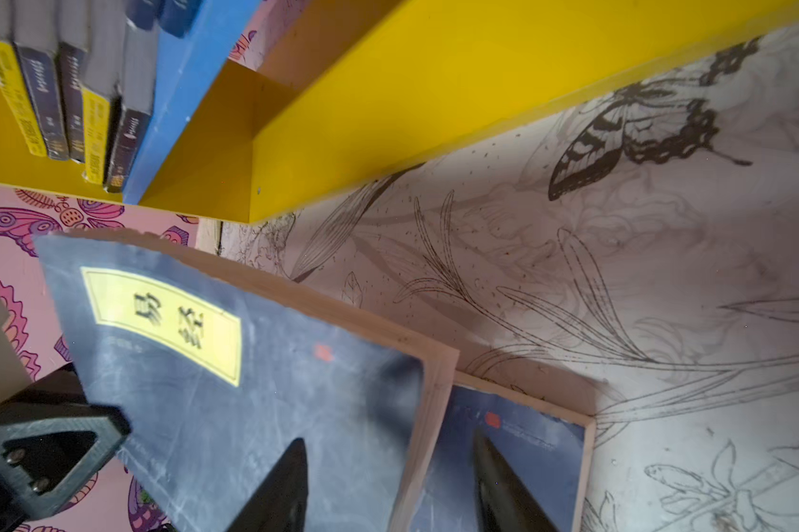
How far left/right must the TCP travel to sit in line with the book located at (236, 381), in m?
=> left 0.064 m
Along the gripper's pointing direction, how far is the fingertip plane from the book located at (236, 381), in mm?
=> 44 mm
